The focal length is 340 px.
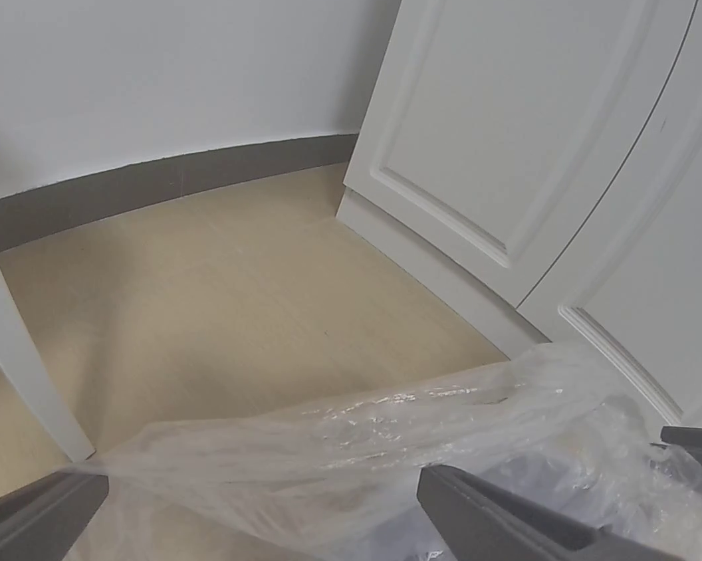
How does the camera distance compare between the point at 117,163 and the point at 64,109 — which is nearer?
the point at 64,109

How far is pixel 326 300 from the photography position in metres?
0.56

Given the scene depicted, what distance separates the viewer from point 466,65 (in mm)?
482

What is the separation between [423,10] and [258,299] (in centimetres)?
53.0

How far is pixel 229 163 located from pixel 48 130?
1.246ft

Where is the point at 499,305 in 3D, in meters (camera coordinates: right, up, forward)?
(0.260, -0.040, 0.596)

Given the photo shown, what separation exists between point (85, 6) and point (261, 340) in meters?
0.53

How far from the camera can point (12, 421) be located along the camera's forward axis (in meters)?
0.23

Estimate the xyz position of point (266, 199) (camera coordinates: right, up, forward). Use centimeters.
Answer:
(-18.1, 18.0, 73.1)

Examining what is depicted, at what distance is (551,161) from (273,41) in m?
0.53

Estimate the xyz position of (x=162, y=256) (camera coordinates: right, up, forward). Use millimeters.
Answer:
(-300, 42, 496)

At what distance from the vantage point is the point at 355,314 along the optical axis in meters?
0.56

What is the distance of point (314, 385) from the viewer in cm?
42.8

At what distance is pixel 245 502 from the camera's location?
0.931 feet

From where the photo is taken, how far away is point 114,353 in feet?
1.13

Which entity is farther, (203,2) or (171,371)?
(203,2)

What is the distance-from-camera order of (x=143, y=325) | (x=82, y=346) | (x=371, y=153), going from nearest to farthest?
(x=82, y=346) < (x=143, y=325) < (x=371, y=153)

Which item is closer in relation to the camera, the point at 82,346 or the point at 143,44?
the point at 82,346

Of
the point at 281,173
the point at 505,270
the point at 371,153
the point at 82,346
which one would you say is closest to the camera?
the point at 82,346

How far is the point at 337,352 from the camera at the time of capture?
1.588 feet

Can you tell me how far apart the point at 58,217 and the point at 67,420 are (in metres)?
0.41

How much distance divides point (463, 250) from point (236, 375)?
1.384ft

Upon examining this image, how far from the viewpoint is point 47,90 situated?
12.57 inches
